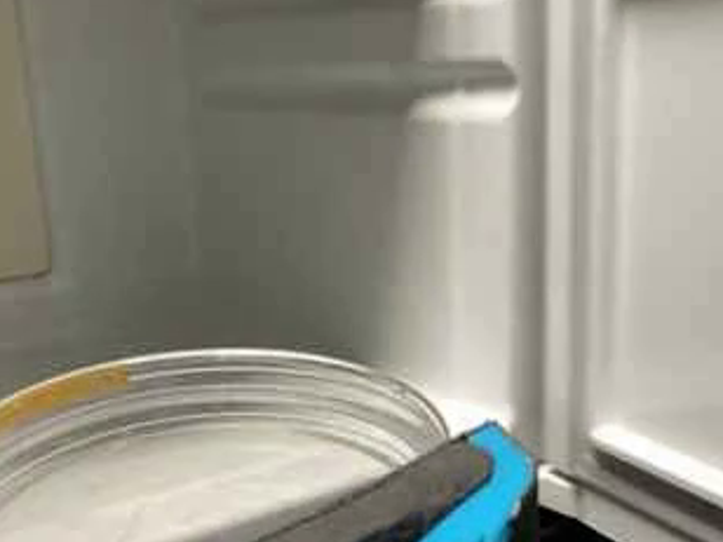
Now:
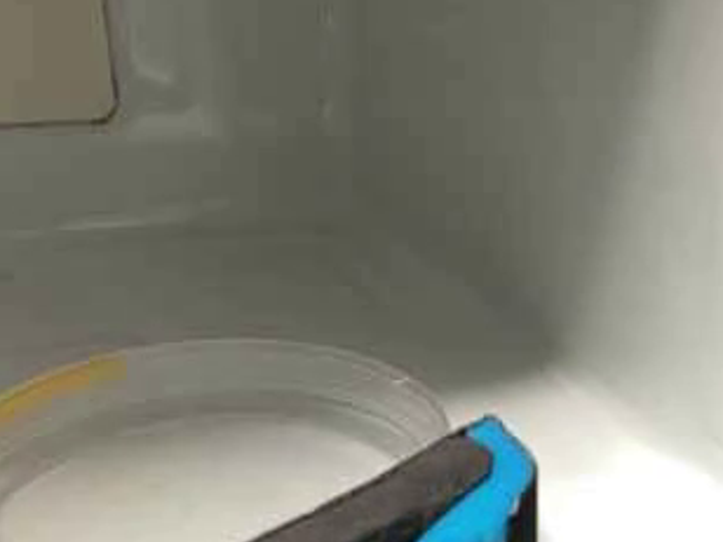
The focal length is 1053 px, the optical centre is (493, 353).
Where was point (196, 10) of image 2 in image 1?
[105, 202]
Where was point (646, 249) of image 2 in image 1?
[409, 296]
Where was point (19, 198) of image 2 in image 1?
out of view
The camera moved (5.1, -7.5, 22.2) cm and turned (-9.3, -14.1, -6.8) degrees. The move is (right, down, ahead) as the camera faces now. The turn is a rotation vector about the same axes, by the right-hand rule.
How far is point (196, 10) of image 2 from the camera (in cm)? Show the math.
Same point in image 1: (105, 202)
Lens distortion: small
Corrected for the turn = (105, 202) rotated by (9.3, 14.1, 6.8) degrees = (400, 5)
Disparity in x = 400 - 196 = 204 px
Pixels from centre = 400 - 493 = -93 px
Depth = (focal length * move right - pixels from centre * move ahead) / disparity = (1053 * 5.1 - (-93) * 22.2) / 204 = (5370.3 - (-2064.6)) / 204 = 7434.9 / 204 = 36.4 cm
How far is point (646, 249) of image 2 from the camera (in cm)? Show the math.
Same point in image 1: (409, 296)
Lens distortion: small
Corrected for the turn = (409, 296) rotated by (9.3, 14.1, 6.8) degrees = (689, 125)
Disparity in y = 125 - 249 = -124 px
Pixels from centre = 125 - 353 = -228 px
Depth = (focal length * move down - pixels from centre * move ahead) / disparity = (1053 * (-7.5) - (-228) * 22.2) / (-124) = (-7897.5 - (-5061.6)) / (-124) = -2835.9 / (-124) = 22.9 cm
